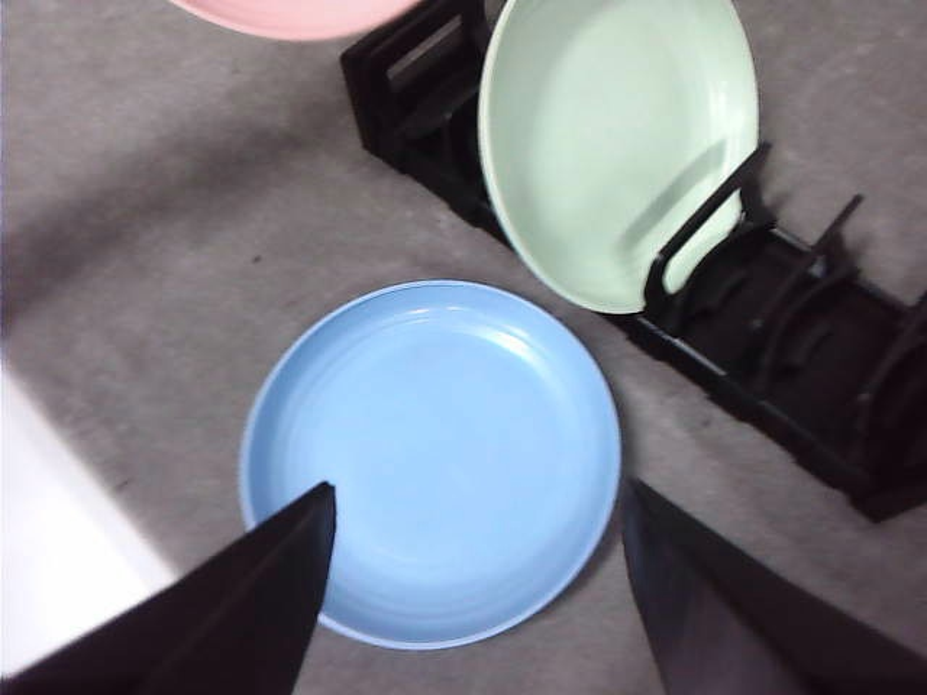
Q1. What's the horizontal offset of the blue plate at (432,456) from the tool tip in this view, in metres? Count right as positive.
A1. -0.024

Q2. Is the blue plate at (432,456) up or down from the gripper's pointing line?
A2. down

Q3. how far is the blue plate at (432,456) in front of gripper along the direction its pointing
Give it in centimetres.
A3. 21.2

